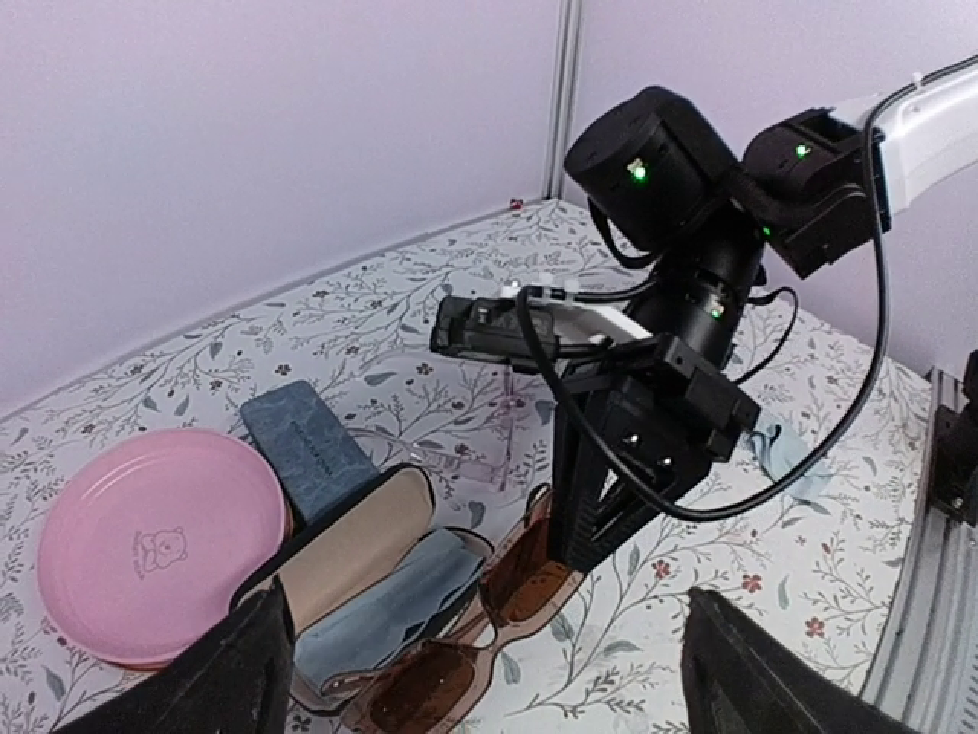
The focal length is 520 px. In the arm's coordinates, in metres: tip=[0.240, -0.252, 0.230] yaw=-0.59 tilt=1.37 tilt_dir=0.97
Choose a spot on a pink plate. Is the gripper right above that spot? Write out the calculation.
Pink plate: at (155, 534)
Going straight down, the gripper lands: below the picture
Offset right in the picture ≈ -0.225 m
Offset up in the picture ≈ 0.127 m
Picture right, in the arm's axes = (cos(yaw), sin(yaw)) = (cos(-0.59), sin(-0.59)) = (0.831, -0.556)
Picture up, in the arm's axes = (-sin(yaw), cos(yaw)) = (0.556, 0.831)
Move = offset right × picture right + offset up × picture up = -0.225 × (0.831, -0.556) + 0.127 × (0.556, 0.831) = (-0.116, 0.231) m
Target = tip + move = (0.240, -0.252) + (-0.116, 0.231) = (0.124, -0.021) m
Distance to move = √((-0.116)² + 0.231²) = 0.258 m
Lined up (within 0.02 m)? 0.258 ≥ 0.02, so no
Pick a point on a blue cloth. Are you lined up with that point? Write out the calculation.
Blue cloth: at (378, 623)
Going straight down, the gripper lands: below the picture
Offset right in the picture ≈ -0.050 m
Offset up in the picture ≈ 0.085 m
Picture right, in the arm's axes = (cos(yaw), sin(yaw)) = (cos(-0.59), sin(-0.59)) = (0.831, -0.556)
Picture up, in the arm's axes = (-sin(yaw), cos(yaw)) = (0.556, 0.831)
Move = offset right × picture right + offset up × picture up = -0.050 × (0.831, -0.556) + 0.085 × (0.556, 0.831) = (0.006, 0.098) m
Target = tip + move = (0.240, -0.252) + (0.006, 0.098) = (0.246, -0.154) m
Distance to move = √(0.006² + 0.098²) = 0.098 m
Lined up (within 0.02 m)? 0.098 ≥ 0.02, so no
